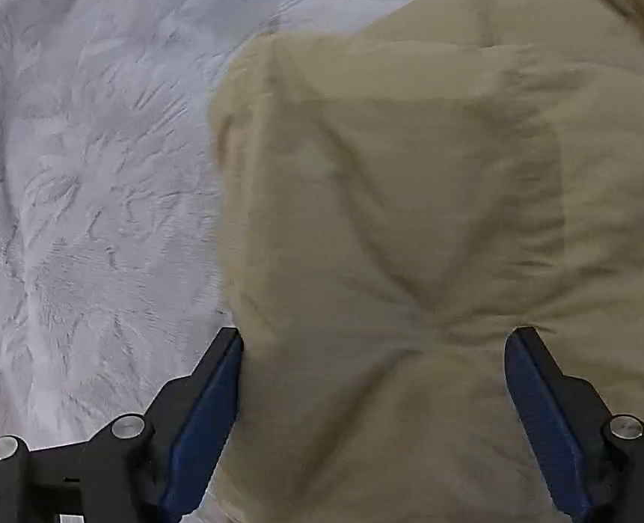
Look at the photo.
Give the depth of the spot at pixel [107, 364] relative to the camera. I need it in mm. Answer in a sentence. From where the picture was taken, the spot at pixel [107, 364] is about 168 mm away.
Tell me the distance from the viewpoint to the spot at pixel [434, 401]. I need it in mm. Answer in a sentence. The spot at pixel [434, 401] has a depth from the camera of 126 mm.
So which is further, the beige puffer jacket at [522, 191] or the lavender bed blanket at [36, 152]? Answer in a sentence. Of the beige puffer jacket at [522, 191] and the lavender bed blanket at [36, 152], the more distant from the viewpoint is the lavender bed blanket.
